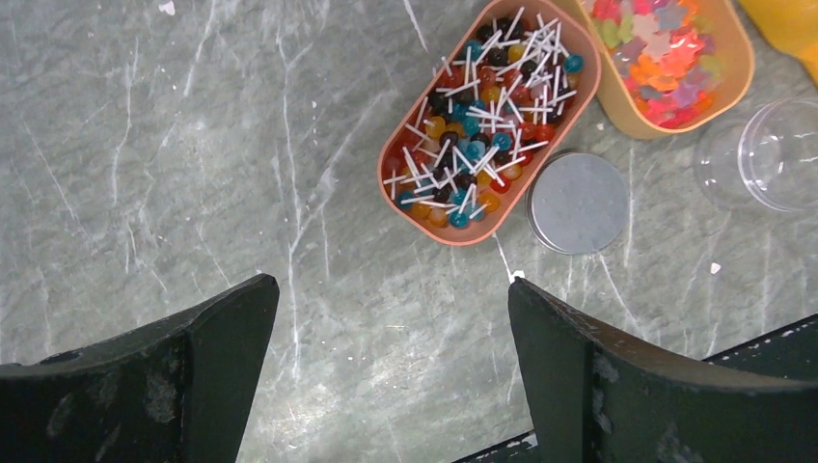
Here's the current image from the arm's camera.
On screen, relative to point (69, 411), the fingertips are higher.
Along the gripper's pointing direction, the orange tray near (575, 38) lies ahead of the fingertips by 22.9cm.
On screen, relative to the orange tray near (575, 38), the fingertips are lower.
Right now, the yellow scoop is 41.2cm from the gripper tips.
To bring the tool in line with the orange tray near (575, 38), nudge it right.
